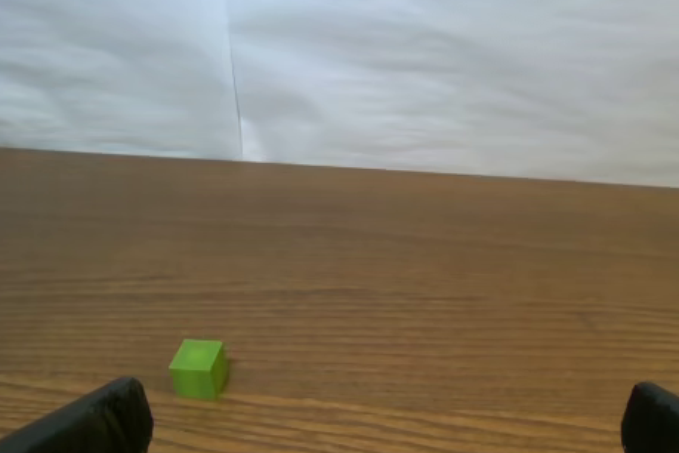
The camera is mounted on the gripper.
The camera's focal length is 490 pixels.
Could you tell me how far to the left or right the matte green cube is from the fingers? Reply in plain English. It comes to 11.9 cm to the left.
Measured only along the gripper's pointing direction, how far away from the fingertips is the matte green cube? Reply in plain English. The matte green cube is 16.1 cm ahead.
